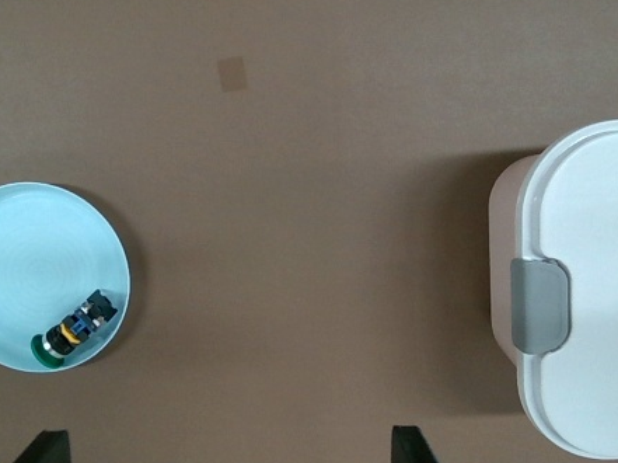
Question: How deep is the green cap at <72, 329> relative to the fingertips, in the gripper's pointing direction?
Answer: about 13.0 inches

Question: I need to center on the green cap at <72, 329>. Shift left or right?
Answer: left

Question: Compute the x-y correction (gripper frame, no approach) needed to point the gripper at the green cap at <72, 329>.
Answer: 6.8 inches to the left and 2.2 inches down

